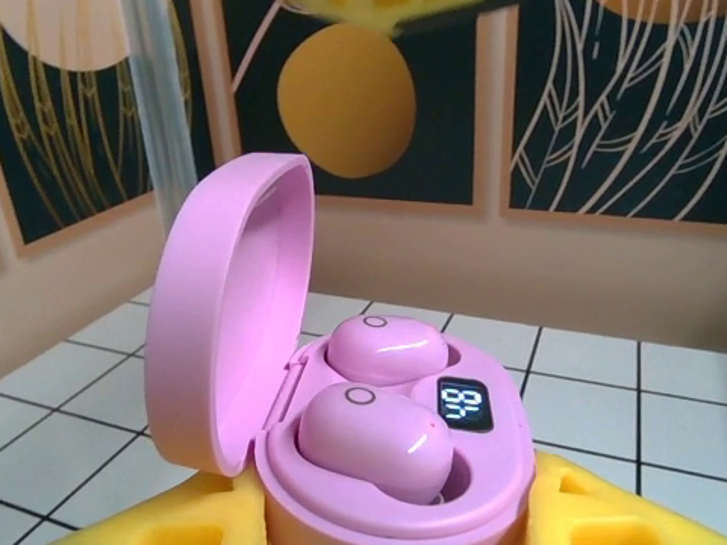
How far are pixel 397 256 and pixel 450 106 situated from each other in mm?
198

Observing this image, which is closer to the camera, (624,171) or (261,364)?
(261,364)

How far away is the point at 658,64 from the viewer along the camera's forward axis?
574mm

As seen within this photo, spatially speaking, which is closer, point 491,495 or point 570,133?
point 491,495

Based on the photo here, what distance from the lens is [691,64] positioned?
22.16 inches

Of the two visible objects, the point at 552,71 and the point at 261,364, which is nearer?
the point at 261,364

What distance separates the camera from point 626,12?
568mm

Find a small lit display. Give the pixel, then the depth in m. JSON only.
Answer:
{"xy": [465, 401], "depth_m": 0.093}

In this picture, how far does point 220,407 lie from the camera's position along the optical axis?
0.083 m

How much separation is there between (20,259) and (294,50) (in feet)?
1.258

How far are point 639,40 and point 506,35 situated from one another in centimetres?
13.0

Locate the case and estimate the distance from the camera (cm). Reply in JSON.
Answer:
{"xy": [393, 504], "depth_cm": 7.0}

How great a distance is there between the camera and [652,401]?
522mm

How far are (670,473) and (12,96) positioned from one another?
0.696 m

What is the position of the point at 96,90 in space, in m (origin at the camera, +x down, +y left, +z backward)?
(-0.215, 0.315, -0.710)

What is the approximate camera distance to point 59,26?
2.150 ft

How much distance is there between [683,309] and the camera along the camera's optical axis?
65.2 cm

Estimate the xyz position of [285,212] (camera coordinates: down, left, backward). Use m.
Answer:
(-0.011, 0.014, -0.109)

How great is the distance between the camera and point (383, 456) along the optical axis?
0.074 metres
